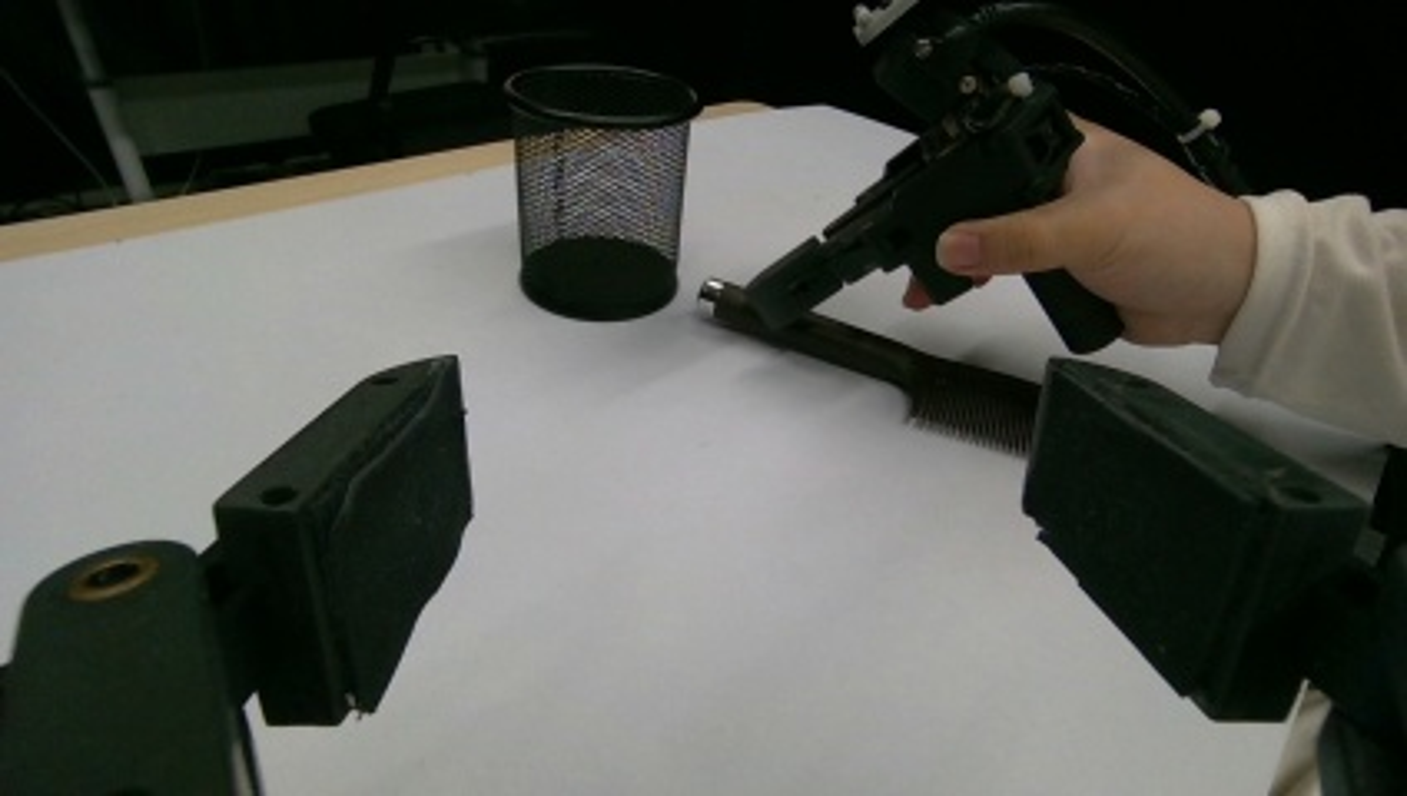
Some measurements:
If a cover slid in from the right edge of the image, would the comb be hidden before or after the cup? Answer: Before
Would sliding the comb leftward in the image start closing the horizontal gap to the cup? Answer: Yes
